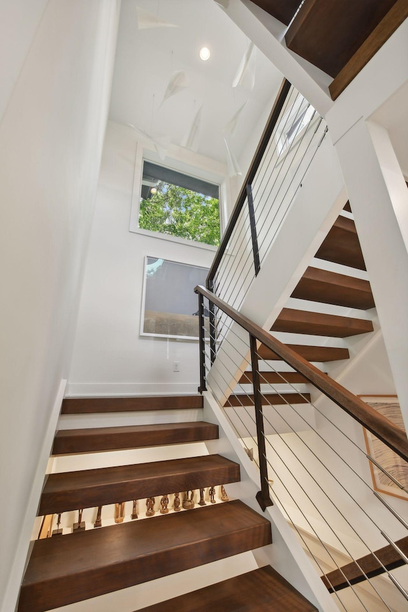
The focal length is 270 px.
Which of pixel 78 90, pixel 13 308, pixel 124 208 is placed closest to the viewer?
pixel 13 308

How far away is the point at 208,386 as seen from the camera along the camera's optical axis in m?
2.28

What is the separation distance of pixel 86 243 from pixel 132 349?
1179mm

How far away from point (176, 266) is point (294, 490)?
2982 mm

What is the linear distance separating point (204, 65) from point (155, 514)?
16.3ft

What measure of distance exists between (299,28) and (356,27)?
0.20 metres

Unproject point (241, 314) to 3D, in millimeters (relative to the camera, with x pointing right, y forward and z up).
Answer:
(262, 1879, -59)

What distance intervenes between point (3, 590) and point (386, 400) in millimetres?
2442

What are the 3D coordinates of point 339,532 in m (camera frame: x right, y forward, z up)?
(1.22, 2.46, -2.05)

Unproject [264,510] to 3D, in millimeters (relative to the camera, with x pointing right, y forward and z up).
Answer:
(294, 1316, -991)

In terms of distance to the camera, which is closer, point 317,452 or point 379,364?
point 379,364

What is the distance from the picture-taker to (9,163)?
0.48 m

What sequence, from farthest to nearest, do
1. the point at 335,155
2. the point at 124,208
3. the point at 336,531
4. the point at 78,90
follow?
the point at 124,208 → the point at 336,531 → the point at 335,155 → the point at 78,90

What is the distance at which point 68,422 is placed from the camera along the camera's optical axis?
176 cm

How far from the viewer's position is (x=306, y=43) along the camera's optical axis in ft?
3.39

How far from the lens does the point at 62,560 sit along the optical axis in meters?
1.00

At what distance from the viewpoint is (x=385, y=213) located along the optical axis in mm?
884

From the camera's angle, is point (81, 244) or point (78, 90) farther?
point (81, 244)

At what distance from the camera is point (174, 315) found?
3.29 metres

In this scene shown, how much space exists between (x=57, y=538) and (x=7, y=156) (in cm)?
144

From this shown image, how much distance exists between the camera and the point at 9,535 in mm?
800

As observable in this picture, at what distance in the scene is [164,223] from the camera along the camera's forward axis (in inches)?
146

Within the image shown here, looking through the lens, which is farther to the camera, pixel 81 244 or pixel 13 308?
pixel 81 244
